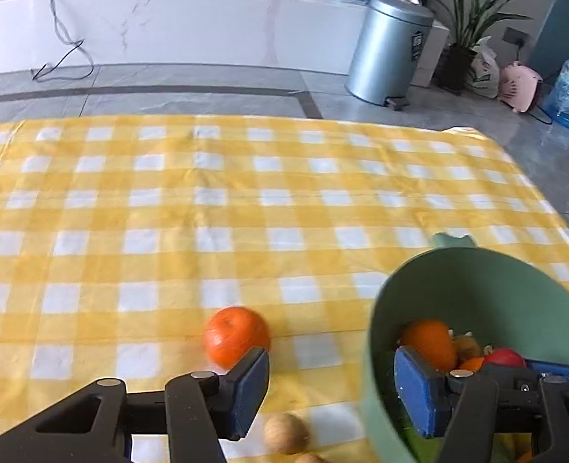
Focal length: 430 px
<question>Find the distance between point [458, 446] and the camera.</question>
<answer>7 centimetres</answer>
<question>Depth check: is point [110, 242] in front of point [447, 87] from the camera's point of view?</question>
<answer>Yes</answer>
<question>Tell me how far into the scene point [555, 172] sits, measured from the camera.</question>
<answer>155 centimetres</answer>
<question>Point [369, 132] is how far from the camera?</question>
<answer>55 centimetres</answer>
<question>Which one is farther, camera-wise: point [218, 332] or point [517, 180]?</question>
<answer>Point [517, 180]</answer>
<question>Say how far point [555, 172] is from point [458, 446].</question>
<answer>187 centimetres</answer>
